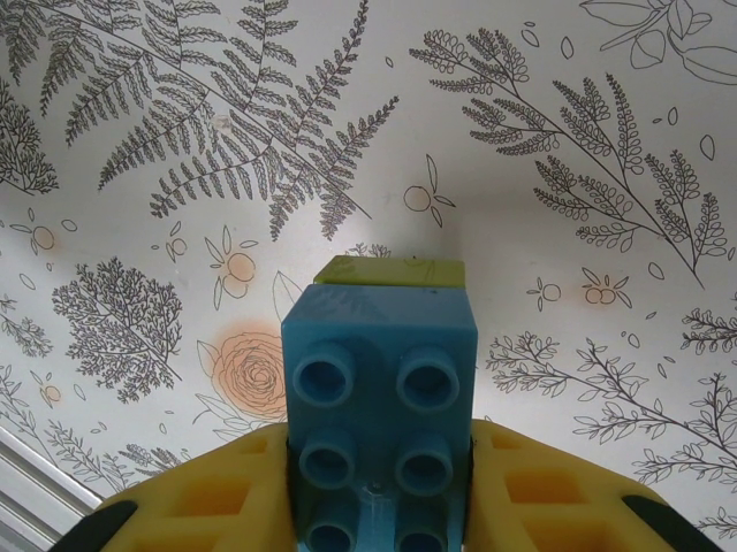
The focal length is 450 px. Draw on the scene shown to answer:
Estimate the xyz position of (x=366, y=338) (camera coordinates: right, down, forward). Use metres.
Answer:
(-0.001, 0.010, 0.070)

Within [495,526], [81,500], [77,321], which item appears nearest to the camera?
[495,526]

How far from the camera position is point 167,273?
0.547 feet

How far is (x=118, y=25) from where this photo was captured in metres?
0.142

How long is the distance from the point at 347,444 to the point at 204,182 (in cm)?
11.3

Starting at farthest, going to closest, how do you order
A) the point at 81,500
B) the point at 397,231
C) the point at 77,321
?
the point at 81,500 → the point at 77,321 → the point at 397,231

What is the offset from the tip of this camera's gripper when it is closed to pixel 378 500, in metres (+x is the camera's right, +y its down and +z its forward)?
(0.000, 0.004, -0.015)

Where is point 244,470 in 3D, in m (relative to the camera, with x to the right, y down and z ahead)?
(-0.020, 0.031, 0.072)

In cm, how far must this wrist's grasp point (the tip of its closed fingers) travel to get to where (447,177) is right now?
8.3

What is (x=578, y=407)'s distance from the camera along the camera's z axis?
0.154m

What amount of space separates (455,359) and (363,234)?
8.4 centimetres

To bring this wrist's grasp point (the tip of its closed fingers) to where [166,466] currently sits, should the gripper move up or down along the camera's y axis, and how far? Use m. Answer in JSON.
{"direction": "down", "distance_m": 0.049}

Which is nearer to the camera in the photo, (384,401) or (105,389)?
(384,401)

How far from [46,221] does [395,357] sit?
16.5cm

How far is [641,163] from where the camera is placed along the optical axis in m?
0.127

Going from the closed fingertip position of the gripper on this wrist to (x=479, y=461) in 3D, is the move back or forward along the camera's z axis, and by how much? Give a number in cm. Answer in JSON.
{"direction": "back", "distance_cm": 1.8}

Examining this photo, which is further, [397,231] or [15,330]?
[15,330]

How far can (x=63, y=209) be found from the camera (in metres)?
0.166

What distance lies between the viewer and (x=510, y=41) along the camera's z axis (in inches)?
4.88

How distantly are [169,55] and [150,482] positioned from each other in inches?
5.08

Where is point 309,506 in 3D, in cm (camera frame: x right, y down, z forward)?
(-1.1, 4.1, 7.9)

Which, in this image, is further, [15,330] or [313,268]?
[15,330]

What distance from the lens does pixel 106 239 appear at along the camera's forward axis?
0.548ft

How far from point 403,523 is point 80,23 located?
6.81 inches

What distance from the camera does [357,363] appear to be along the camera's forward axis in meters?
0.071

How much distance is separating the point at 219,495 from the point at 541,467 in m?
0.052

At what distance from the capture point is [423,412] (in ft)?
0.226
